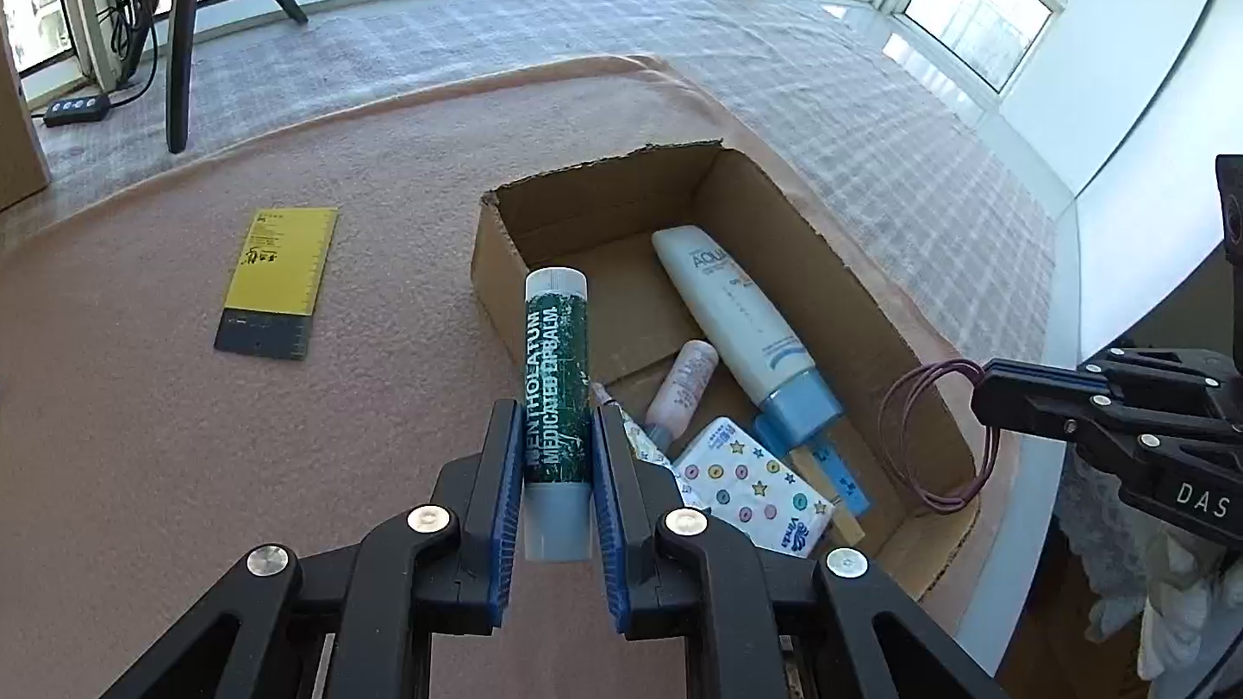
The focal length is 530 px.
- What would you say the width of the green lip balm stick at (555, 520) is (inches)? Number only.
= 0.5
